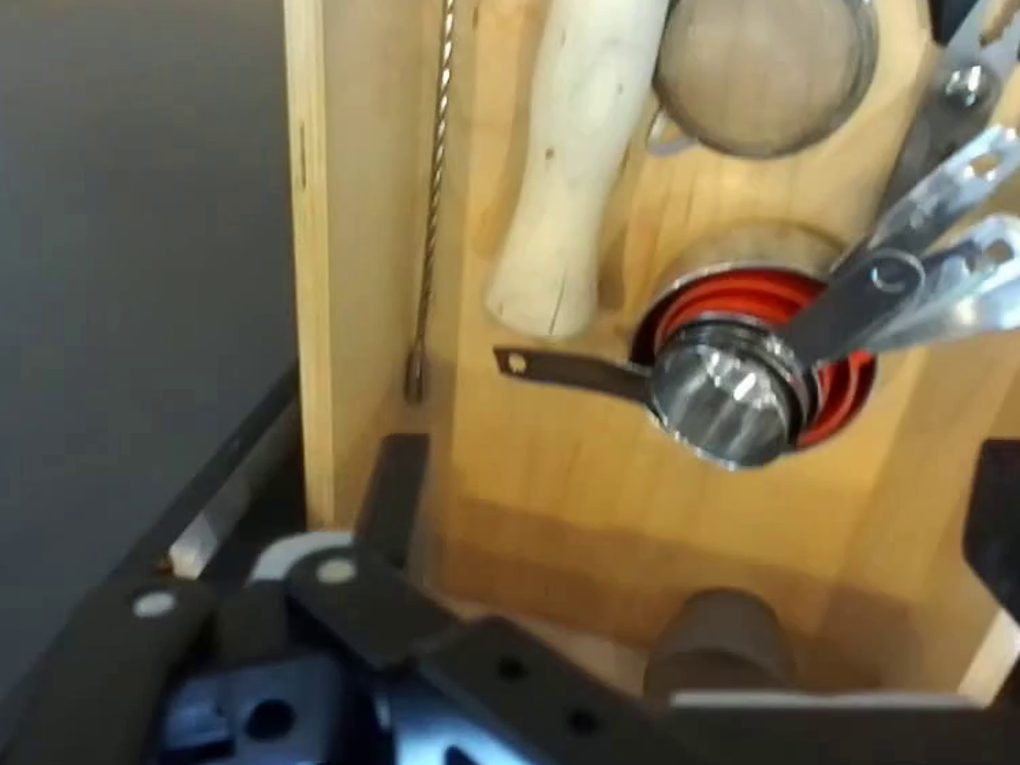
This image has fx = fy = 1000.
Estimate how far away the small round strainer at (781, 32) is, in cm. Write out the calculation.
Physical size ≈ 7.0 cm
Endpoints: (664, 28), (877, 37)
Size in the image = √((877 - 664)² + (37 - 28)²) = 213 px
Distance from the camera = focal length · physical size / size in the image = 1000 · 7.0 / 213 = 32.9 cm
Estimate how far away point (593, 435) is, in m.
0.462
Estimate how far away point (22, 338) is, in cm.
46.4
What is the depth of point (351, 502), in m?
0.436
